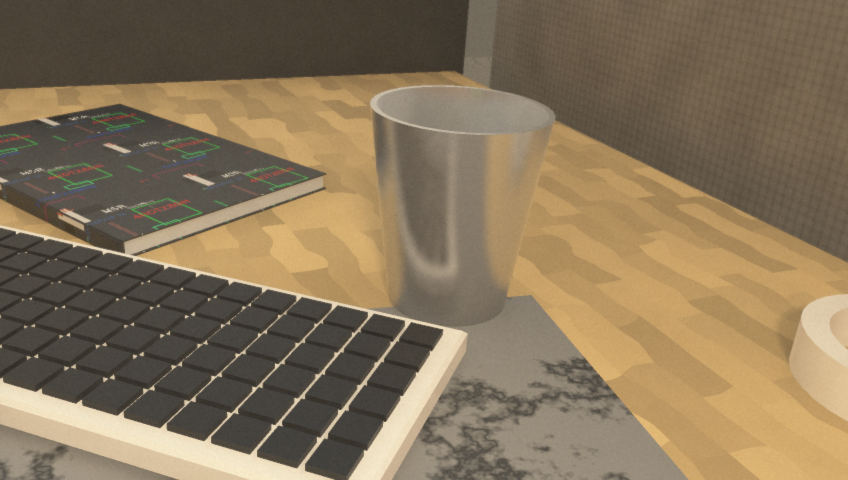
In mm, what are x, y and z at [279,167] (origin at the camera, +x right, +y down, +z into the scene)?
(-104, -52, 586)

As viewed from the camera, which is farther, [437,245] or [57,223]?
[57,223]

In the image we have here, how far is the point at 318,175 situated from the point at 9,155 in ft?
0.711

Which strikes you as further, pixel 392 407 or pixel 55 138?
pixel 55 138

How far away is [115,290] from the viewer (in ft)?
1.295

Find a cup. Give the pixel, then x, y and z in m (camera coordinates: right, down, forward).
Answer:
(455, 195), at (0.015, -0.021, 0.378)

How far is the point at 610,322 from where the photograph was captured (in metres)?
0.433

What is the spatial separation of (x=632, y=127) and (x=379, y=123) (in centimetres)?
46.6

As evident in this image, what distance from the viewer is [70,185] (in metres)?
0.529

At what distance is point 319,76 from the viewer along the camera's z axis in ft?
2.963

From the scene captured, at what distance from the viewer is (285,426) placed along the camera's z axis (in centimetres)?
31.1

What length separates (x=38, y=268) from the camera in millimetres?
410

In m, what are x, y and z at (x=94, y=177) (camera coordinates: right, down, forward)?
(-0.220, -0.042, 0.545)

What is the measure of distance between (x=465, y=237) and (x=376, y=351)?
0.235 ft

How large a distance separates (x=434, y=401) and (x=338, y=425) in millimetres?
54

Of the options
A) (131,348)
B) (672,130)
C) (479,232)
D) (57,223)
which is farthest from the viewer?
(672,130)

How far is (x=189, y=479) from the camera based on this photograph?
11.69 inches

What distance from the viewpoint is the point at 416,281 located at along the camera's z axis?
409 mm
